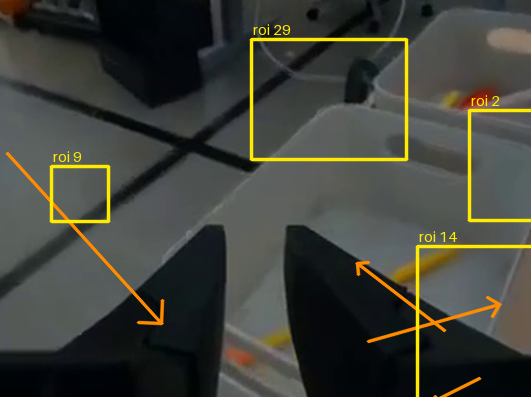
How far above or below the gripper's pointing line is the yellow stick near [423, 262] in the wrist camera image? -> down by 11.4 centimetres
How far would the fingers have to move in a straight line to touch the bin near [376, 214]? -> approx. 28.5 centimetres
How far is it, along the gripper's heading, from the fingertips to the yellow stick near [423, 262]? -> approx. 19.1 centimetres
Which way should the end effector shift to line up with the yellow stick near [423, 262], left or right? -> right
